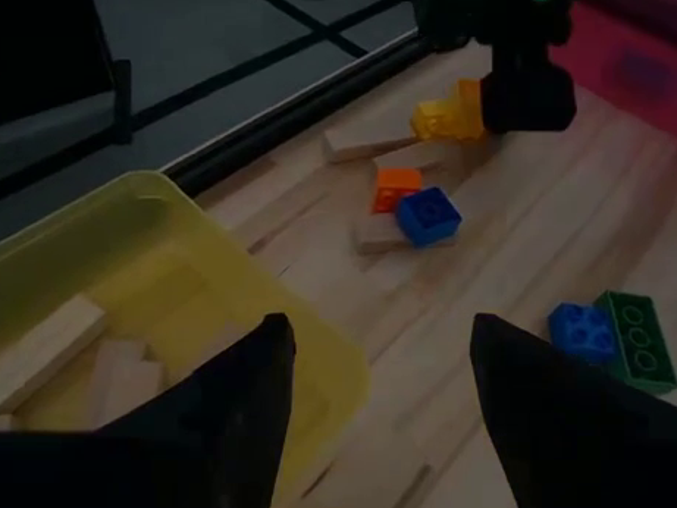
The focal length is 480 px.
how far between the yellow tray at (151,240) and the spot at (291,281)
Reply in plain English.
About 95 mm.
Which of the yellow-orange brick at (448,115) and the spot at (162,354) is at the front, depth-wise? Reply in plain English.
Pretty sure it's the spot at (162,354).
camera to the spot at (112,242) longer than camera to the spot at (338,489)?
yes
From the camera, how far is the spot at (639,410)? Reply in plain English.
Somewhere near 63 mm.
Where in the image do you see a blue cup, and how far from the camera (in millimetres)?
The camera can't see the blue cup from here.
